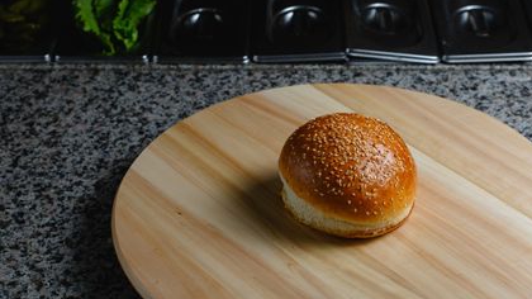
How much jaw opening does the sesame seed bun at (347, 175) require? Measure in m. Approx. 0.11 metres
